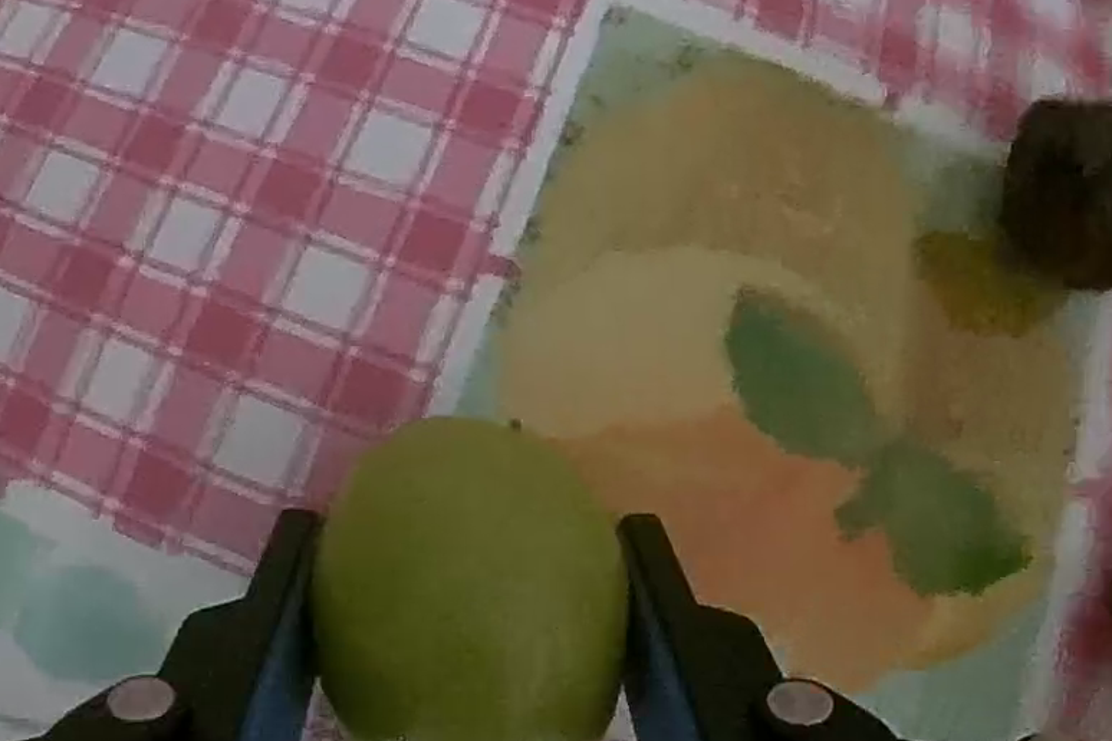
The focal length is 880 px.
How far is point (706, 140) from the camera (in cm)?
15.1
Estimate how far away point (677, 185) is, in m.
0.148
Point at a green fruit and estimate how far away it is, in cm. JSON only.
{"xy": [470, 615], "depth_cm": 8.6}
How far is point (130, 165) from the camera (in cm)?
14.7
